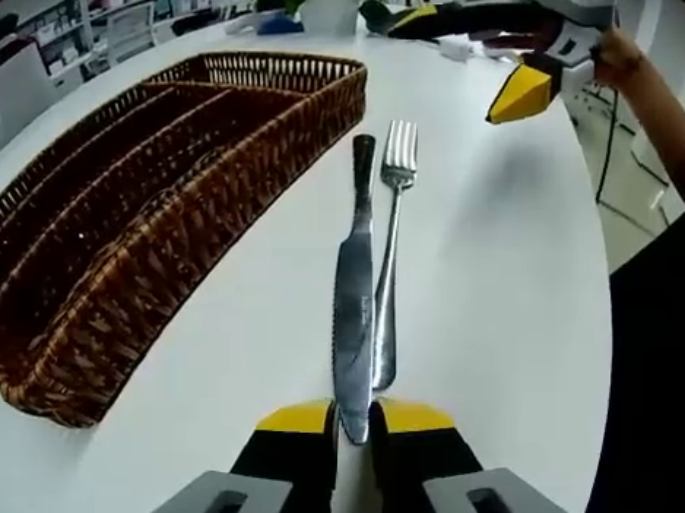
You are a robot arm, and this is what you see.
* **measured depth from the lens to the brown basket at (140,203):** 18.2 centimeters
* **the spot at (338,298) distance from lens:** 14.8 centimeters
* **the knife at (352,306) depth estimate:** 14.5 centimeters
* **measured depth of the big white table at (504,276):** 16.4 centimeters
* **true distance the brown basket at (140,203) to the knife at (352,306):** 16.3 centimeters
